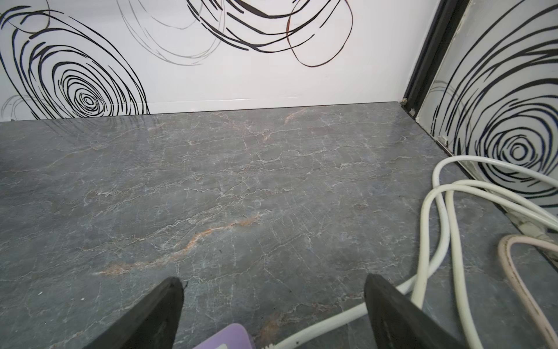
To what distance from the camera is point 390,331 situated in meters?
0.077

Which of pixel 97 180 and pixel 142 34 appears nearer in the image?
pixel 97 180

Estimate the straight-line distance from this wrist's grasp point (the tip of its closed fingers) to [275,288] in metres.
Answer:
0.095

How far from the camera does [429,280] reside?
0.557ft

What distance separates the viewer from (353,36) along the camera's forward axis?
1.233 ft

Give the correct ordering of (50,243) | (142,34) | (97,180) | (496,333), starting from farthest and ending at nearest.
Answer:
1. (142,34)
2. (97,180)
3. (50,243)
4. (496,333)

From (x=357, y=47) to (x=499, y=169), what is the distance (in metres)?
0.296

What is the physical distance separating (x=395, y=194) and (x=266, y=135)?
217mm

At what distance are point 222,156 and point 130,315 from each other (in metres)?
0.263

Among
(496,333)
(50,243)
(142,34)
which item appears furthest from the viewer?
(142,34)

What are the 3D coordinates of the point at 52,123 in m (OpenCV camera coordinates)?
(-0.502, -0.106, 0.445)

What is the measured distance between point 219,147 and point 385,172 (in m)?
0.259

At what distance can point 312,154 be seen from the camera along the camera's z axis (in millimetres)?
306

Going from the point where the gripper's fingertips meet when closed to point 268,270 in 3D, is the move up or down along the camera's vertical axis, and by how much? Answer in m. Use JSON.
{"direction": "down", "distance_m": 0.038}

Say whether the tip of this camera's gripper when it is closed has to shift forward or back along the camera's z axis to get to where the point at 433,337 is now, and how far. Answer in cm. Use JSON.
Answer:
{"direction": "back", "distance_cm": 3.6}

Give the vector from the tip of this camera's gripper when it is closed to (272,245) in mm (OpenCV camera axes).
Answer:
(1, 21, 111)

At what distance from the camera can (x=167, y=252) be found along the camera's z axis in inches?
8.19

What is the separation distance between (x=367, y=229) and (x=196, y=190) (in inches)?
8.62

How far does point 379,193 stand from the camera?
24.4 centimetres

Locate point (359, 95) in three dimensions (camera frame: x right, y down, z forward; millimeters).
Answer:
(196, -164, 442)

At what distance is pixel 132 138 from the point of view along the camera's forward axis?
0.375 m

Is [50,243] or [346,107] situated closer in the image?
[50,243]

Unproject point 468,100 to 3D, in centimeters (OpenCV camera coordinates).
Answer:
(32.5, -11.2, 32.2)

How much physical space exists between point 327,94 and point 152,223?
1.335ft

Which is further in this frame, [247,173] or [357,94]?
[357,94]

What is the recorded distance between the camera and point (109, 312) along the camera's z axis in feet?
0.563

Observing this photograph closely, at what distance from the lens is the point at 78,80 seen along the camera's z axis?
455 millimetres
